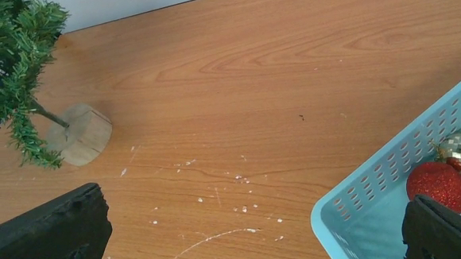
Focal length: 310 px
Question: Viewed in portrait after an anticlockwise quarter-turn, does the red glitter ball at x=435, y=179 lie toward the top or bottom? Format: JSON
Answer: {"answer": "top"}

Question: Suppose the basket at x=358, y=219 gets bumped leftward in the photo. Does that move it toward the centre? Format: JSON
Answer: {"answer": "yes"}

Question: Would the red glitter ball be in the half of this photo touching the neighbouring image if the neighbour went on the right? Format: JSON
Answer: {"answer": "yes"}

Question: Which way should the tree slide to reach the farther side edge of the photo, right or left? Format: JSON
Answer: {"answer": "right"}

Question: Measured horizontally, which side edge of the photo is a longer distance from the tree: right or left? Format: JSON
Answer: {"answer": "right"}

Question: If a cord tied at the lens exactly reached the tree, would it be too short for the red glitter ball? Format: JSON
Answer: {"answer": "no"}

